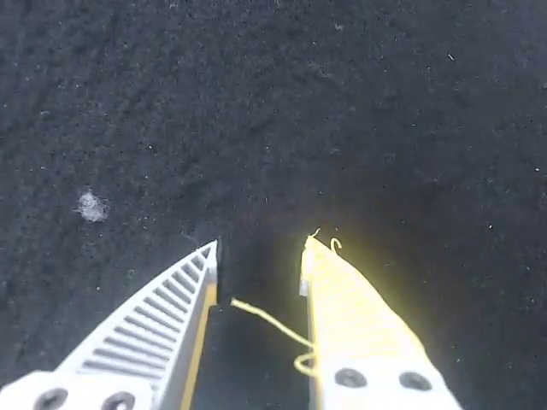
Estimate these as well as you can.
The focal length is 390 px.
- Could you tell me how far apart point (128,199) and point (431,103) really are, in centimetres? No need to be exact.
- 16 cm
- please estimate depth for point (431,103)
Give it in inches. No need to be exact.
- 8 in
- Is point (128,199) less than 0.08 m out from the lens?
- no
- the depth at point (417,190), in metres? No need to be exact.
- 0.19 m
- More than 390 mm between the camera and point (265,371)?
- no
